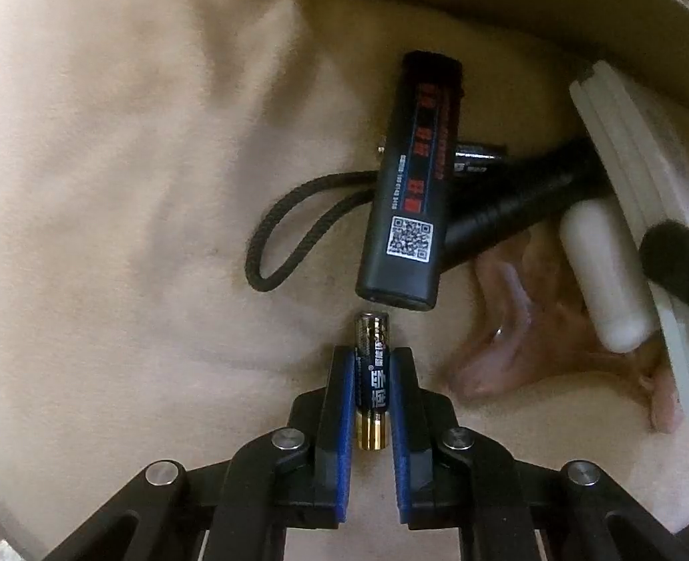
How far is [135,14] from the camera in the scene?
3.92 inches

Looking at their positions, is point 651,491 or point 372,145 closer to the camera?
point 372,145

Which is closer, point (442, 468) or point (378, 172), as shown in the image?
point (442, 468)

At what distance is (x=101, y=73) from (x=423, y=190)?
0.348ft

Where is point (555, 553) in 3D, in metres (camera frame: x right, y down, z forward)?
(0.038, 0.052, 0.057)

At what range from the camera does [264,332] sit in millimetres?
114

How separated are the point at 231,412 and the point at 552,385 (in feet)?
0.347

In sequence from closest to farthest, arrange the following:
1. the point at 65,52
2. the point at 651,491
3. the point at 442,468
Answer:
the point at 442,468, the point at 65,52, the point at 651,491

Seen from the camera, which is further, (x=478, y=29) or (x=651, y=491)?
(x=651, y=491)

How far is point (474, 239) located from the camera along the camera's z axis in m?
0.115

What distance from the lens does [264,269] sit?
0.368ft

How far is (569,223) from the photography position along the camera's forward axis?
119mm

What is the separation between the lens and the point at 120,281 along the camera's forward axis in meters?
0.108

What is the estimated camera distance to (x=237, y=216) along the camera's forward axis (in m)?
0.110

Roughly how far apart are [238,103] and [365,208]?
0.156 feet

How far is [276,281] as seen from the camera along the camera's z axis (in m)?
0.113

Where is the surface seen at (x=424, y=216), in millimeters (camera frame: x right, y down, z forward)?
(21, -16, 105)

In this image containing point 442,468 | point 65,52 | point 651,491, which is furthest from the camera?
point 651,491

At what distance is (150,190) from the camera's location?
0.107 meters

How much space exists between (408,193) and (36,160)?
0.118 meters

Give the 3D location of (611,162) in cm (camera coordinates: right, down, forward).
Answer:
(8.4, -3.6, 10.6)

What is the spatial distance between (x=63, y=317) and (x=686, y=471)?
0.288 metres

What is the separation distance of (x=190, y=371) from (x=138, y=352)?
0.017 meters
